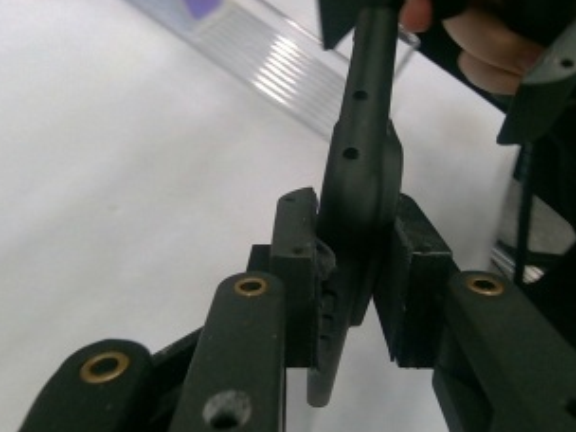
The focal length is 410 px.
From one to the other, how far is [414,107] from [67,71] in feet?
1.04

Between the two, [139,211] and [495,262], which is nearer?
[139,211]

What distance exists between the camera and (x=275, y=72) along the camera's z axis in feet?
1.22

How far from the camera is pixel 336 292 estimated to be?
0.09 meters

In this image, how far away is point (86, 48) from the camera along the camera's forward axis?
1.013 feet

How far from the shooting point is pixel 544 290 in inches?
14.22

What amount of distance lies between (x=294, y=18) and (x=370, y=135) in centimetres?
39.5

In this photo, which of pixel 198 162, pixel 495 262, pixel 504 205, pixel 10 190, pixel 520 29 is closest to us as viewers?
pixel 520 29

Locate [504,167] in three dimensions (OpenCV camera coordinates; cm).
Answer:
(23.3, -5.2, 43.3)

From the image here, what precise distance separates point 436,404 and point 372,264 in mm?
216

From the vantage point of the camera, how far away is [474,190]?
392 millimetres

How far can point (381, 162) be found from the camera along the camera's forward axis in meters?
0.09

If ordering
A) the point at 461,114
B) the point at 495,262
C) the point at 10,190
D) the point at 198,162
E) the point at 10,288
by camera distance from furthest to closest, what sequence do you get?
the point at 461,114, the point at 495,262, the point at 198,162, the point at 10,190, the point at 10,288

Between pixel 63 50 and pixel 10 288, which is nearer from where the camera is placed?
pixel 10 288

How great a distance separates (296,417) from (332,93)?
281mm

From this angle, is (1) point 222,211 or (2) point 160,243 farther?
(1) point 222,211

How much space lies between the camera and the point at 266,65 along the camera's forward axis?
374mm

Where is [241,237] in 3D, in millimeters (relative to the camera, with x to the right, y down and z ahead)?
(-30, 14, 271)

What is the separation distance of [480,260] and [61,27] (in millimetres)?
379

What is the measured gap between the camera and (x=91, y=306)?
217 millimetres

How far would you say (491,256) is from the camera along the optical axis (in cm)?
35.2

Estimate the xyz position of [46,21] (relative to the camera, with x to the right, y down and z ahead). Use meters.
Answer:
(-0.179, -0.144, 0.309)

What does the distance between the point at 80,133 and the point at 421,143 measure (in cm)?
29.7
